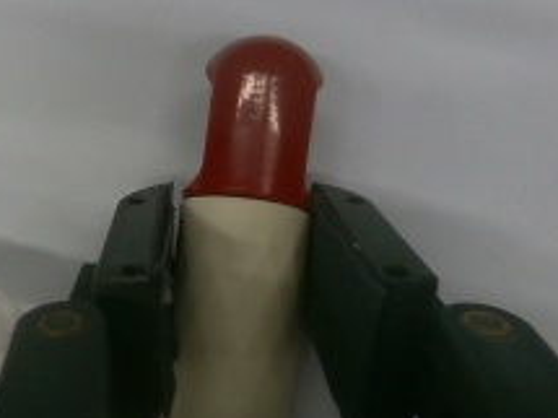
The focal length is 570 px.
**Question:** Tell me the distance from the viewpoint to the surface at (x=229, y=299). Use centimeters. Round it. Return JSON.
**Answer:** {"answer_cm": 8}

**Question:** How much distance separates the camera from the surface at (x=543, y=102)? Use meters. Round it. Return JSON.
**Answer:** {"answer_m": 0.13}

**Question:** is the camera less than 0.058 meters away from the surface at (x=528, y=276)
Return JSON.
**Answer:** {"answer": false}

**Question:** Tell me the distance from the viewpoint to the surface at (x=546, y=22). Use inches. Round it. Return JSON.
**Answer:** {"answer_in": 5}

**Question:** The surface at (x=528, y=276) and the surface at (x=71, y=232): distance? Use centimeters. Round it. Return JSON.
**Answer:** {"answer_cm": 9}

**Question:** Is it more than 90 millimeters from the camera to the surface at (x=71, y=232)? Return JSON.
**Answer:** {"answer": true}

